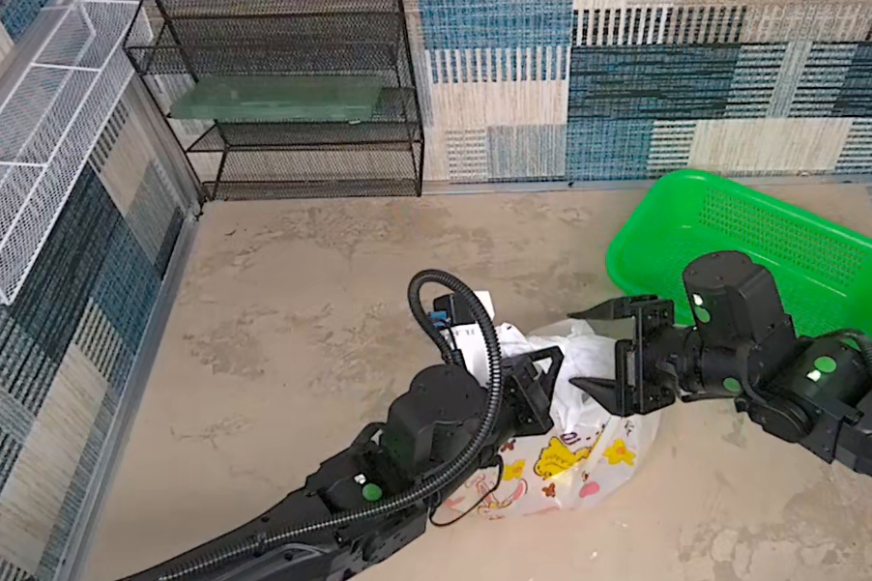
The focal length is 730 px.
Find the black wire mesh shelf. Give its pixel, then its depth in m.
(287, 88), 1.089 m
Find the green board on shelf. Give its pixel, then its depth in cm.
(268, 98), 97.7 cm
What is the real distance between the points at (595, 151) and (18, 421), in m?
0.881
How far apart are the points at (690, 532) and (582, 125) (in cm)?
63.2
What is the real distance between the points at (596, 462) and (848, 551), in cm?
32.1
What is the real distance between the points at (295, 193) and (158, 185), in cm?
21.1
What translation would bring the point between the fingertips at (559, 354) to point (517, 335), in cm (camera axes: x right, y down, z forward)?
-4.2, -2.0, -1.5
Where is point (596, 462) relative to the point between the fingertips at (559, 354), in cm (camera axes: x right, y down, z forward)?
4.7, 13.2, 7.7
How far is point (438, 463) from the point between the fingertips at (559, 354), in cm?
21.3
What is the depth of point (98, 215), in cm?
100.1
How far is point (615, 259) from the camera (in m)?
1.037
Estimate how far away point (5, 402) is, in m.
0.811
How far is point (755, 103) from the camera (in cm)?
116.2
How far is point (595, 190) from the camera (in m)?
1.244
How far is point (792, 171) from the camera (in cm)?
126.5
